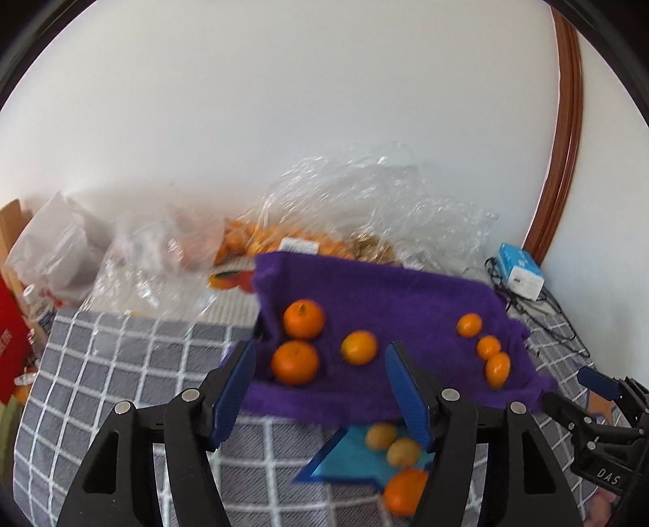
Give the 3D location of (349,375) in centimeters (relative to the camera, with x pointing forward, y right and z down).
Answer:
(22.6, 2.7, 9.0)

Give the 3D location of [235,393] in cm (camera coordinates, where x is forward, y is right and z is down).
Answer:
(8.1, -3.1, 4.1)

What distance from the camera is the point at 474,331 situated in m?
0.272

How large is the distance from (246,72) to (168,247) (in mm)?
304

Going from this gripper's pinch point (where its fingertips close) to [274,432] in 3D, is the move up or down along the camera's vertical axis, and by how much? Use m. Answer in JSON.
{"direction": "down", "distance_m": 0.089}

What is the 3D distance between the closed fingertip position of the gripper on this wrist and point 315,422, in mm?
97

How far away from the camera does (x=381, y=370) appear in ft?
0.771

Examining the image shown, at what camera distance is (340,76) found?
305 millimetres

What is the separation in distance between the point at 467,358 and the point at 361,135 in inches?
14.80

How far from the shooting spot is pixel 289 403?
174 mm

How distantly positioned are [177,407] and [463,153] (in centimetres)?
55.3

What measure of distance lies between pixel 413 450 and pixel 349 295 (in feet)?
0.688

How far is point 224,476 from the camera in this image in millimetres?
133

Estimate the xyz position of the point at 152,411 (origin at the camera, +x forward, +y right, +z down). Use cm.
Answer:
(6.1, -5.6, 4.4)

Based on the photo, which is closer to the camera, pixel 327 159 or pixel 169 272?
pixel 169 272

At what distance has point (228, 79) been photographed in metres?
0.286

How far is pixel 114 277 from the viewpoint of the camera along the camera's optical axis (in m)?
0.228

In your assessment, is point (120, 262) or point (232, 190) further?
point (232, 190)

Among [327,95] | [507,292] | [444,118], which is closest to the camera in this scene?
[327,95]

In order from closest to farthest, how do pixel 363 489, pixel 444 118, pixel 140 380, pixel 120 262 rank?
1. pixel 363 489
2. pixel 140 380
3. pixel 120 262
4. pixel 444 118

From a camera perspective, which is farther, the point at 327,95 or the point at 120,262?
the point at 327,95

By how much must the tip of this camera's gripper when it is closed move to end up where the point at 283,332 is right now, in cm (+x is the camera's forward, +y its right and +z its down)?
(11.3, -3.7, 1.6)

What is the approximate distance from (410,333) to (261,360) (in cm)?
17.7

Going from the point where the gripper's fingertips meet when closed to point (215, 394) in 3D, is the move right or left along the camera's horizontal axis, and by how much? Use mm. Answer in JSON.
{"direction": "left", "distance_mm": 35}

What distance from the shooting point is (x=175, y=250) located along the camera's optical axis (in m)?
0.274

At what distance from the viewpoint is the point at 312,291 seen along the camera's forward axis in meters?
0.319

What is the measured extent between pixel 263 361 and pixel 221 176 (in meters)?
0.332
